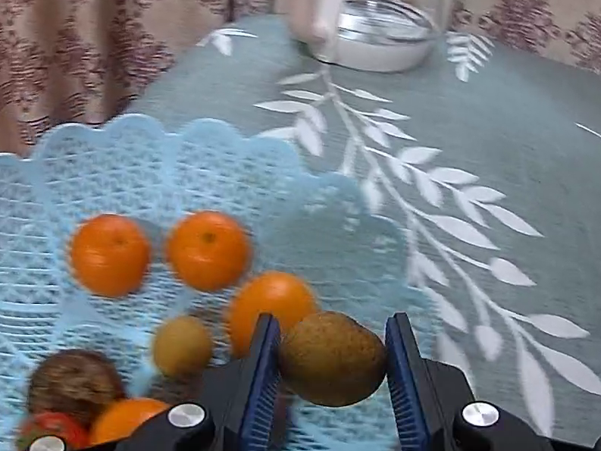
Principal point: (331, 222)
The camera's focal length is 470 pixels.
Where would the small brown kiwi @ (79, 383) be in the camera's coordinate system (x right, y down, z forward)? Give x, y, z in cm.
=> (-9.0, 6.2, 14.3)
